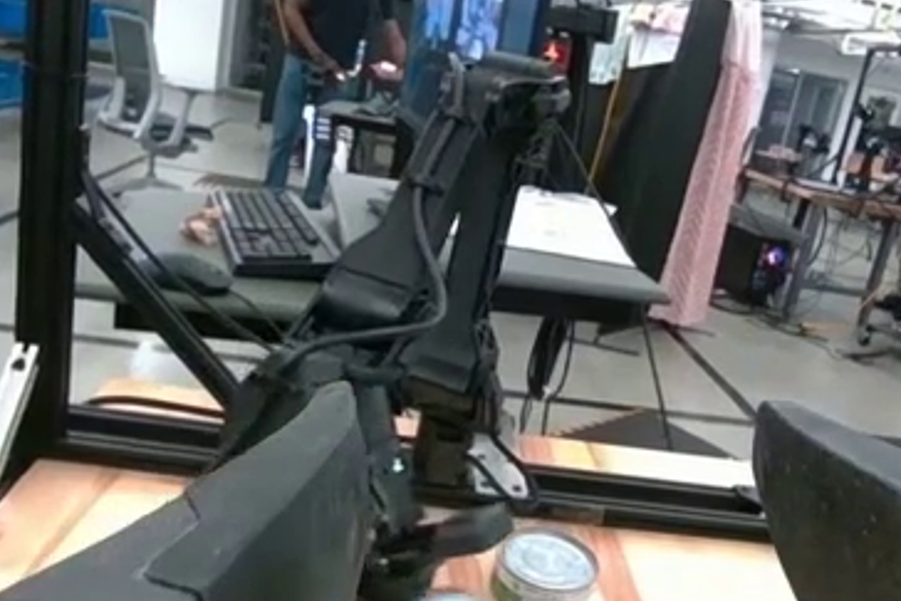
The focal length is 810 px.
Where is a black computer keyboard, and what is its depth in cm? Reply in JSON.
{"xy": [278, 246], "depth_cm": 115.4}
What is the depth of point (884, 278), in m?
5.527
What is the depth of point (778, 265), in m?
5.333
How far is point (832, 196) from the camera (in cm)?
493.2
